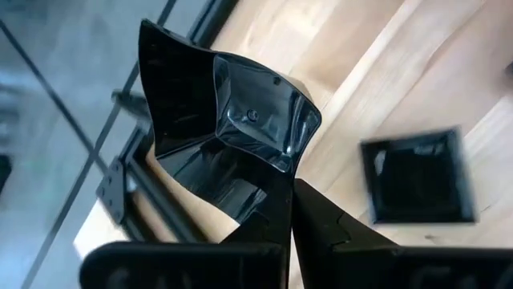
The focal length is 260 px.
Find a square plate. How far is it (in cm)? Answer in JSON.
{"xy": [414, 168], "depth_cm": 19.9}
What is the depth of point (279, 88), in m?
0.119
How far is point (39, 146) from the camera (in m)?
2.128
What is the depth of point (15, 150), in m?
2.301
